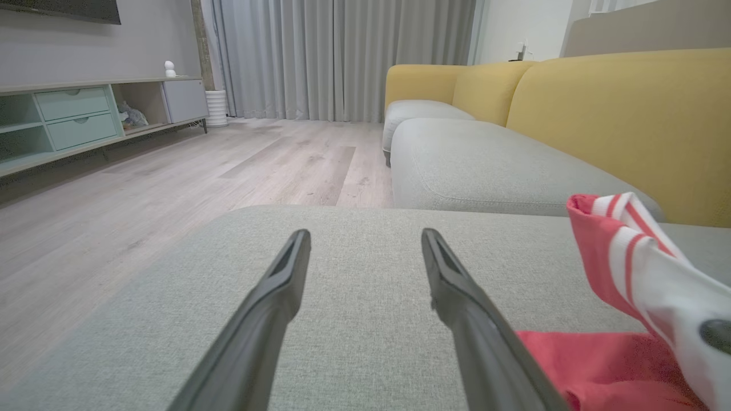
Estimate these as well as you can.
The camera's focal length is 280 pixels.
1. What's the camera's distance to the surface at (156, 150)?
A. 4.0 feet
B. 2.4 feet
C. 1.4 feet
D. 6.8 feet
D.
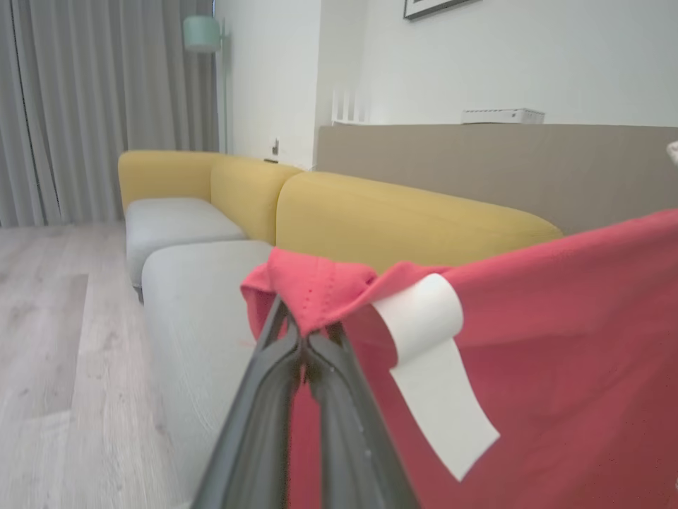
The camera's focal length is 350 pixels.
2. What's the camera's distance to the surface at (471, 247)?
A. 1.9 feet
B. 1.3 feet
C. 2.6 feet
C.
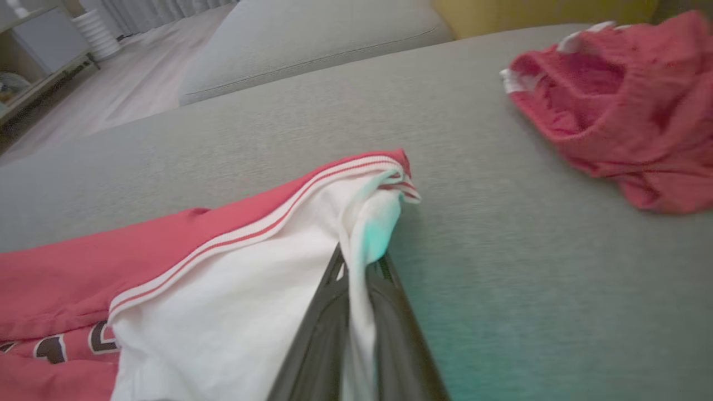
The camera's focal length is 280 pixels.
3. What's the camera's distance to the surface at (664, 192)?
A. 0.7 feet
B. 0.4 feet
B.
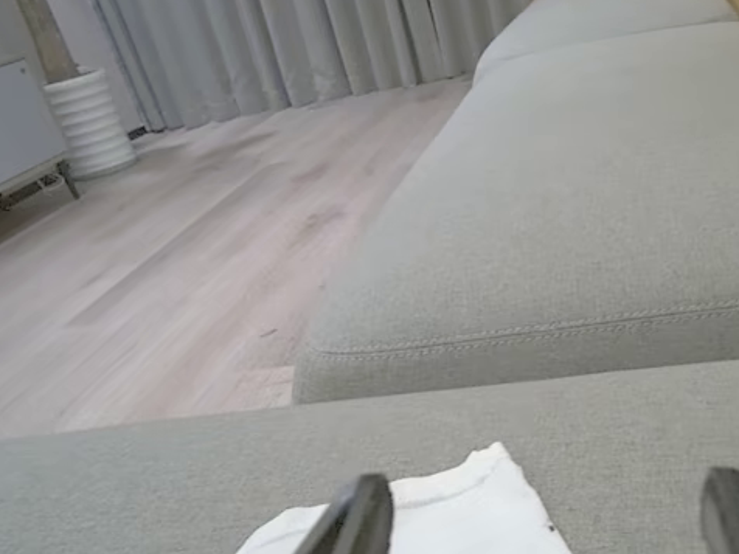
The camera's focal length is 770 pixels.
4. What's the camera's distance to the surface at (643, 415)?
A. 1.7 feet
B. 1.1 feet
B.
